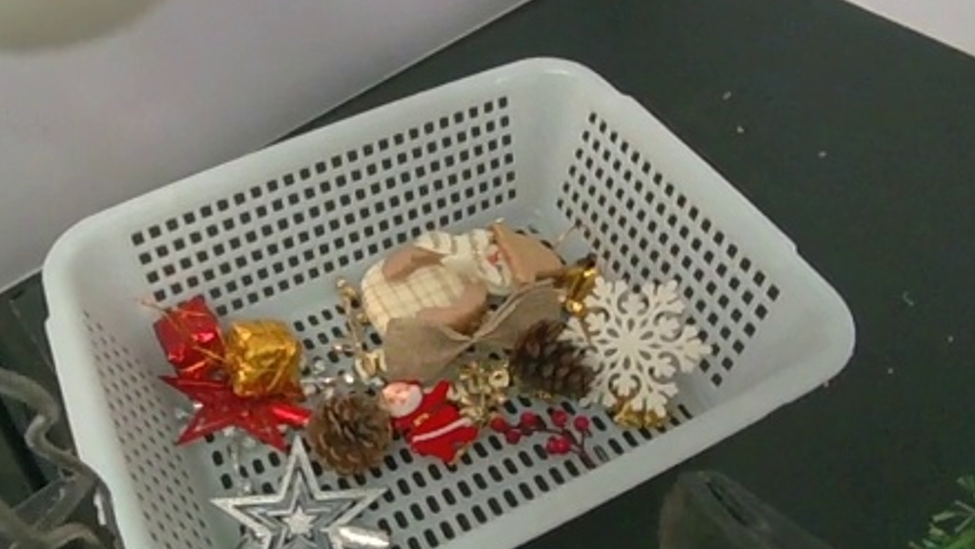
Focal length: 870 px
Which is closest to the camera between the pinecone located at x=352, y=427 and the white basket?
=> the pinecone
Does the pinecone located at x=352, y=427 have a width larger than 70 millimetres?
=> no
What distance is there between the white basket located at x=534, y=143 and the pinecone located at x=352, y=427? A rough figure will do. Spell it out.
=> two hundred twenty-nine millimetres
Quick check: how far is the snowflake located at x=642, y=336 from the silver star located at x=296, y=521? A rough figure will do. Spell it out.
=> two hundred nineteen millimetres
